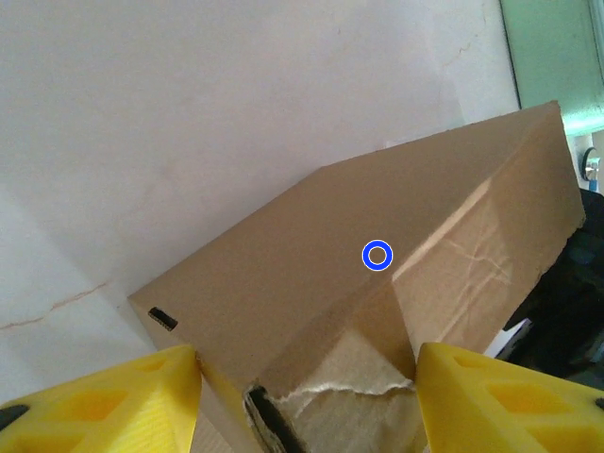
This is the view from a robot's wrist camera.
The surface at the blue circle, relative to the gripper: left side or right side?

Looks like right.

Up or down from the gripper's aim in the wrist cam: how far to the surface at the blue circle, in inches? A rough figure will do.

1 inch up in the wrist view.

